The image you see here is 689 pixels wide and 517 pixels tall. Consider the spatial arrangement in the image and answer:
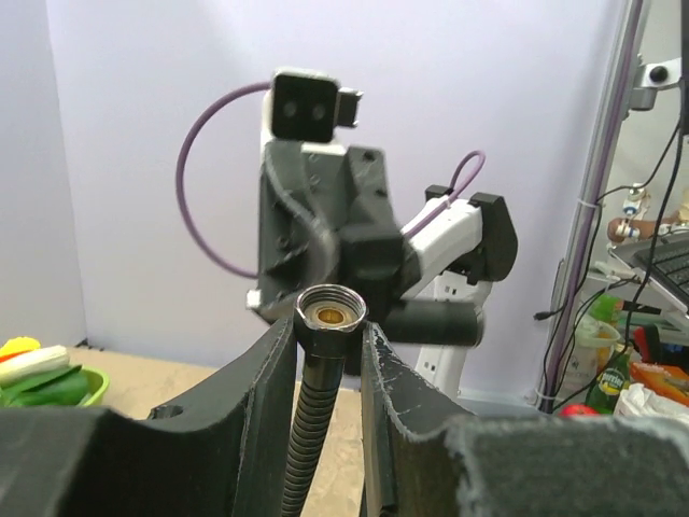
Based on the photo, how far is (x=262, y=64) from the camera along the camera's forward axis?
759 mm

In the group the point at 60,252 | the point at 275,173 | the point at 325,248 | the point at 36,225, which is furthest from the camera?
the point at 60,252

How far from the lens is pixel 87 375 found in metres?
0.71

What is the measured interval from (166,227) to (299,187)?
764mm

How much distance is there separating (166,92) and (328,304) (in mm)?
821

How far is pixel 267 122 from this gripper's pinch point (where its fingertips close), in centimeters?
17.1

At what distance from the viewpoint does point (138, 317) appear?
962 mm

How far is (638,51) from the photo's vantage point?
64.2cm

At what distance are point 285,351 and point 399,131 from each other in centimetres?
69.6

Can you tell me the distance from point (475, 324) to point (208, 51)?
0.79 meters

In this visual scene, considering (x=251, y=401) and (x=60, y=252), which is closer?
(x=251, y=401)

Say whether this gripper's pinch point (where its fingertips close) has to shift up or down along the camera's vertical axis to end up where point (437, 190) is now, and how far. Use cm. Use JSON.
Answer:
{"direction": "up", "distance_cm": 11.2}

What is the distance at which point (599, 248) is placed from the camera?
29.88 inches

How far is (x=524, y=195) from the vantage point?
75.2 cm

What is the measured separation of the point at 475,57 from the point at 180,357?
34.39 inches

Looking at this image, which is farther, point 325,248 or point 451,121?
point 451,121

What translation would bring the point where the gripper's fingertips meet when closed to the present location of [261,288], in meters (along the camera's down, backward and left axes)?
(-0.011, -0.074, 0.039)

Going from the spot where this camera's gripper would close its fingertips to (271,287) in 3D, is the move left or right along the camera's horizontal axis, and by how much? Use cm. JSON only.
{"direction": "left", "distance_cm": 3.3}

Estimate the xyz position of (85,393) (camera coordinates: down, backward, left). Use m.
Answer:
(0.209, -0.659, 0.422)

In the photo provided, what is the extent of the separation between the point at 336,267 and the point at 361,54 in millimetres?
679

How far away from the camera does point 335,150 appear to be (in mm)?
263

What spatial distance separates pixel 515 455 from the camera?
3.2 centimetres

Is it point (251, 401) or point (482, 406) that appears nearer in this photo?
point (251, 401)

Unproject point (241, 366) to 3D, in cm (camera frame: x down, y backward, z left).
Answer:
(2.5, -10.0, 2.6)

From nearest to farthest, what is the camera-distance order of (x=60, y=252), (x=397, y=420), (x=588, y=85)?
1. (x=397, y=420)
2. (x=588, y=85)
3. (x=60, y=252)

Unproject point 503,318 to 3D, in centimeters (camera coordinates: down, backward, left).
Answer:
(11.1, -82.4, -29.9)

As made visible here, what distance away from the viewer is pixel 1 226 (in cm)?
75.3
